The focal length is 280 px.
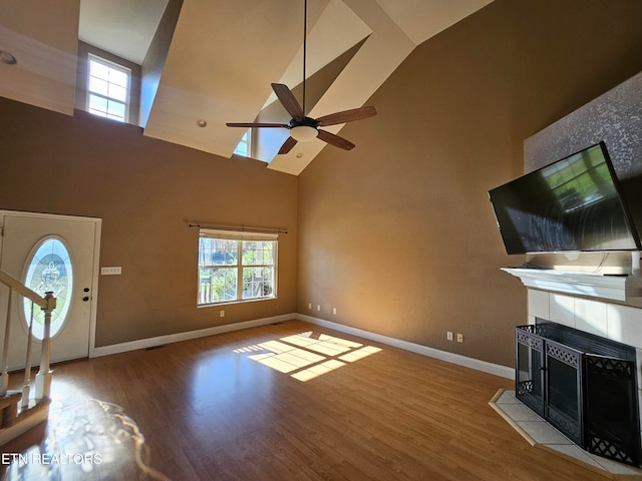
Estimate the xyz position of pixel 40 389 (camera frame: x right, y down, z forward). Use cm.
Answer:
(-257, 137, 257)

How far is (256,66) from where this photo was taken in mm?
4039

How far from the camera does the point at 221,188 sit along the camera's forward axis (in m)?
5.42

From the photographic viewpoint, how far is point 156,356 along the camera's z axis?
4129 mm

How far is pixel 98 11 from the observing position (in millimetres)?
3908

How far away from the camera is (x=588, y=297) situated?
2.49 m

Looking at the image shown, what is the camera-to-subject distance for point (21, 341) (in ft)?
11.8

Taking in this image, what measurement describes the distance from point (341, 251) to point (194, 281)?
9.19 feet

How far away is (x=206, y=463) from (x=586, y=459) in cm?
282

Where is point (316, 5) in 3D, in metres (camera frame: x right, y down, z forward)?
(-0.06, -2.89, 3.44)

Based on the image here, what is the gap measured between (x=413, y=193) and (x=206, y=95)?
3551 mm

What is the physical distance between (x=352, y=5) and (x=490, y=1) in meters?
1.74

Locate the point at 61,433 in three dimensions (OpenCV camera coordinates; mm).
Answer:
(-2169, 1616, 2344)

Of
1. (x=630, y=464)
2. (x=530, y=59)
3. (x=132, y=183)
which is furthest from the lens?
(x=132, y=183)

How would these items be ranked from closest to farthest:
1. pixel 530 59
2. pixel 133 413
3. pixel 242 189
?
1. pixel 133 413
2. pixel 530 59
3. pixel 242 189

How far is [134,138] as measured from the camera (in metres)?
4.46

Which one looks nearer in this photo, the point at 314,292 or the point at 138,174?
the point at 138,174

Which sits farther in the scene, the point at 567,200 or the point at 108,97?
the point at 108,97

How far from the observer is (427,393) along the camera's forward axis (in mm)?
3109

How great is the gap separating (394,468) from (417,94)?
184 inches

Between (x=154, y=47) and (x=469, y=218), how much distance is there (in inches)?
209

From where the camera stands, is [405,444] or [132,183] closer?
[405,444]

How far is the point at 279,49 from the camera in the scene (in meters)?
3.90
